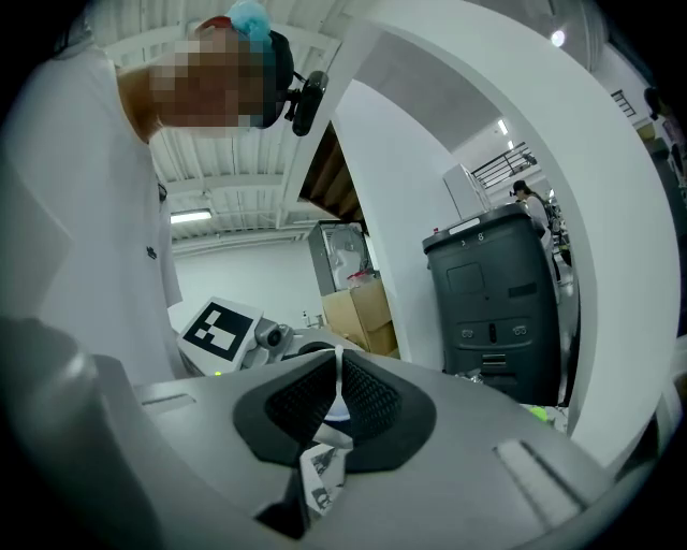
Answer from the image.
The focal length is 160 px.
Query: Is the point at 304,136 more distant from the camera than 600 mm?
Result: Yes
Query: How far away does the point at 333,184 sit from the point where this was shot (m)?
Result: 2.086 m
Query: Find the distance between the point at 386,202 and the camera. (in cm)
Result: 99.3 cm
